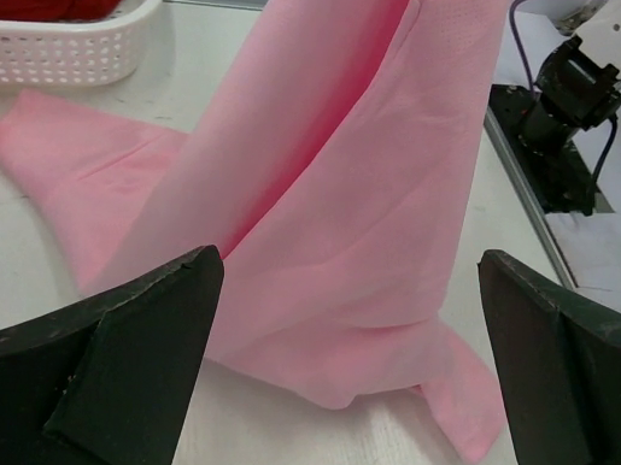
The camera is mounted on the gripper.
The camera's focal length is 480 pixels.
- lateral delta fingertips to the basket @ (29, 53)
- In the left-right direction, the basket is displaced from the claw by 27.1 cm left.
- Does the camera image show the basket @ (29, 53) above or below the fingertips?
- The basket @ (29, 53) appears above the fingertips in the camera image.
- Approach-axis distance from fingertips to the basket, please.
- The forward distance from the fingertips along the tool axis to the basket is 25.6 cm.
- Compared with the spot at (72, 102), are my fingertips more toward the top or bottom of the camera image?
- The fingertips are nearer the bottom of the camera image than the spot at (72, 102).
